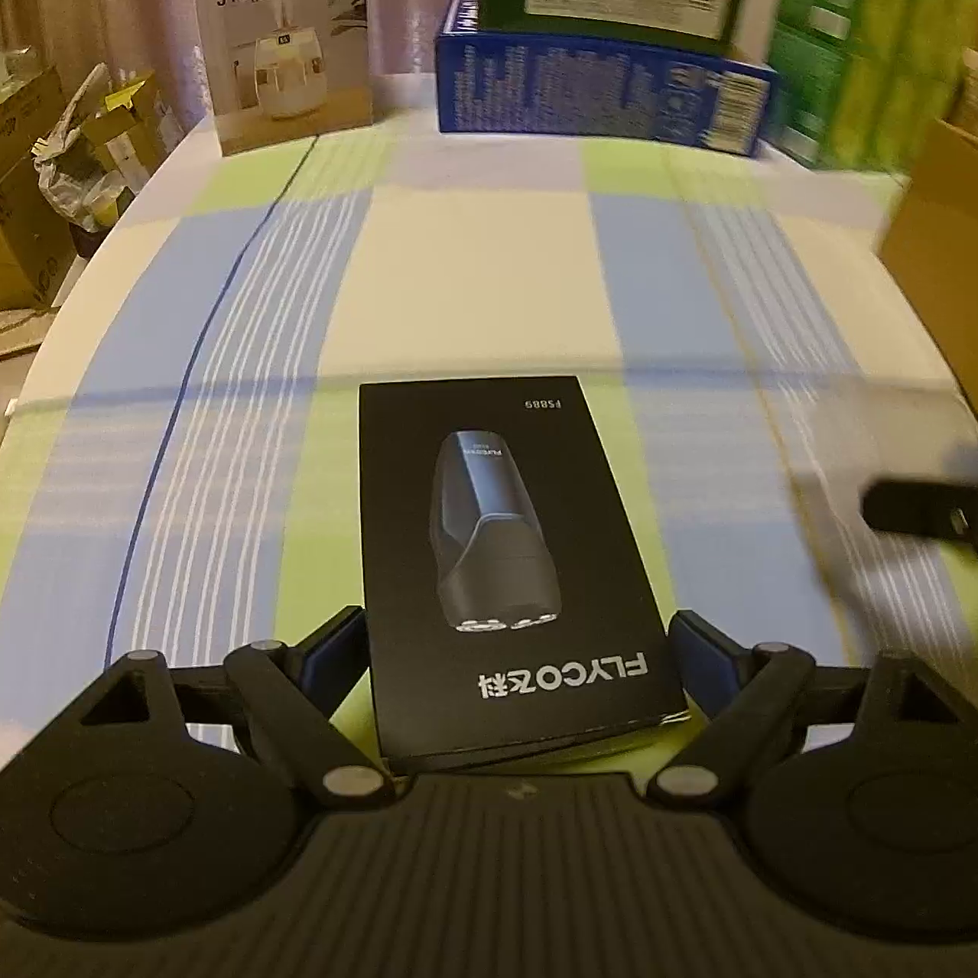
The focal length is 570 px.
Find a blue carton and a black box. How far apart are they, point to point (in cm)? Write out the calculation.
Blue carton: at (499, 83), depth: about 36.5 cm
Black box: at (517, 631), depth: about 13.4 cm
Difference in the image plane: about 34.3 cm
Depth difference = 36.5 - 13.4 = 23.1 cm
Total distance = sqrt(difference in the image plane^2 + depth difference^2) = sqrt(34.3^2 + 23.1^2) = 41.4 cm
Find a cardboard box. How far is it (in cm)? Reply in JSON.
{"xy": [287, 63], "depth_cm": 32.9}
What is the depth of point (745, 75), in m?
0.353
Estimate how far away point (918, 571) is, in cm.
21.5
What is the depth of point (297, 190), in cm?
34.5
